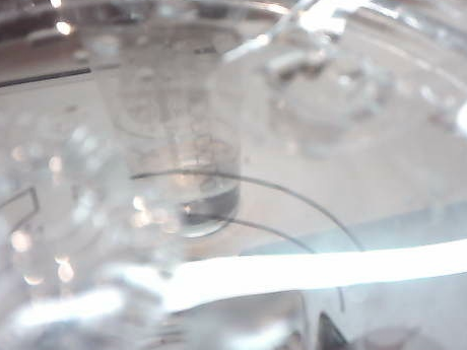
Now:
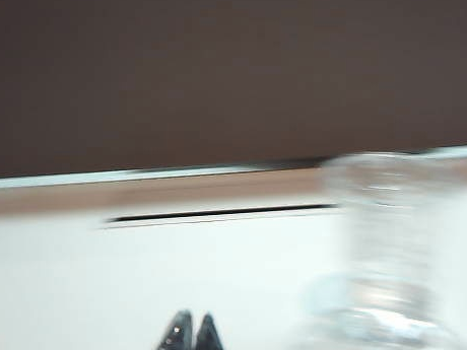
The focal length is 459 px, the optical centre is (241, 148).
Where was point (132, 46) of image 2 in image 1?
out of view
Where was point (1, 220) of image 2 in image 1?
out of view
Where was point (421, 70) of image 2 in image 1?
out of view
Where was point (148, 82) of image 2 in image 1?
out of view
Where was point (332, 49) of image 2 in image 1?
out of view
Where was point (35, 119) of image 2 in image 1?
out of view
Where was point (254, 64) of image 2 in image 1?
out of view
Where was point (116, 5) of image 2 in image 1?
out of view
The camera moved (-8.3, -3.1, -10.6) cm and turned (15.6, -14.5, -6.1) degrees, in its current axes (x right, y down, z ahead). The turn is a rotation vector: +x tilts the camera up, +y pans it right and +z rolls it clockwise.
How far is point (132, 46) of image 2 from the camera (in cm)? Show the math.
Match in image 1: out of view, so can't triangulate
Depth ≈ 66.5 cm
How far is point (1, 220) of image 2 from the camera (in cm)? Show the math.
Match in image 1: out of view, so can't triangulate
Depth ≈ 67.8 cm
